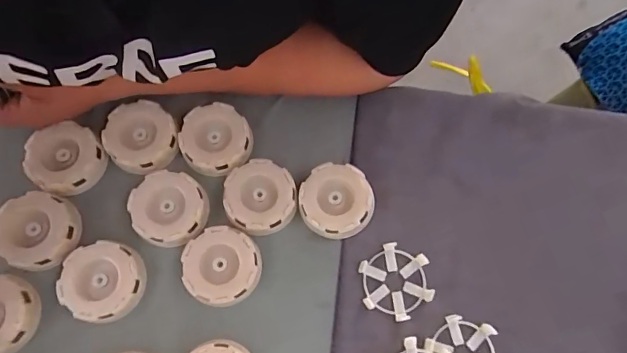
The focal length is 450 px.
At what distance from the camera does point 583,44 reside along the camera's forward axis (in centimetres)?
72.7

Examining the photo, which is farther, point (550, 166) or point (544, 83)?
point (544, 83)

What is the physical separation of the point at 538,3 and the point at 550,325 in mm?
1115

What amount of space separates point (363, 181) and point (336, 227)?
4.4 centimetres

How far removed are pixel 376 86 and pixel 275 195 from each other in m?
0.135

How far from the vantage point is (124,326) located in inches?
14.37

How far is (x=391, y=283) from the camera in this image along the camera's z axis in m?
0.369

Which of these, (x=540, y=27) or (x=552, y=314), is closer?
(x=552, y=314)

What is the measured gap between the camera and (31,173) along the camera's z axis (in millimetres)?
368

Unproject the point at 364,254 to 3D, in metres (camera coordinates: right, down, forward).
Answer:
(0.043, 0.066, 0.374)

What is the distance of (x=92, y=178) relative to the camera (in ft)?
1.264

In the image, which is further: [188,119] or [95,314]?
[188,119]

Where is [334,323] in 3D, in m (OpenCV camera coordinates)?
(0.018, 0.120, 0.365)

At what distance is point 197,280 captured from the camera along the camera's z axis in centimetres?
35.2

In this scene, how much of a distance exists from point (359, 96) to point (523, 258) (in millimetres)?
206

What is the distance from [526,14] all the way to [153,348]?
1.273m

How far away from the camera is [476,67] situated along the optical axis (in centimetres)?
44.8

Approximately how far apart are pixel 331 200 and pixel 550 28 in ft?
3.447

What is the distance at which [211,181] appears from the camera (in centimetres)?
39.8

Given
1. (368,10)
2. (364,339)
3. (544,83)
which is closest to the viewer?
(368,10)

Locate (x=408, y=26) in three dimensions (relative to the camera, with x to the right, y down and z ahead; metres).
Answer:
(0.066, -0.106, 0.314)

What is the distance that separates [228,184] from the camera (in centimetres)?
37.3

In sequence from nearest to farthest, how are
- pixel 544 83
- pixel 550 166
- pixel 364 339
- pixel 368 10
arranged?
pixel 368 10 → pixel 364 339 → pixel 550 166 → pixel 544 83
